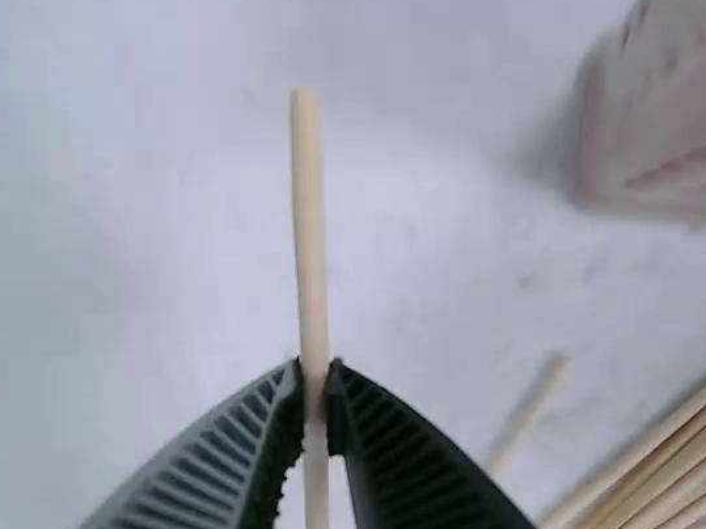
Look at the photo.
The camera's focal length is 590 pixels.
**Determine whether the spot at pixel (373,426) is located at a distance greater than 0.05 m from the camera.**
Yes

**Quick one: depth of the loose chopsticks seen at (672,473)? Roughly is fine.**
That's 0.24 m.

**Tell me the distance from the viewpoint to the spot at pixel (342,0). Roughly is fine.**
0.25 m.

**Quick one: depth of the spot at pixel (499,110)? Roughly is fine.**
That's 0.25 m.

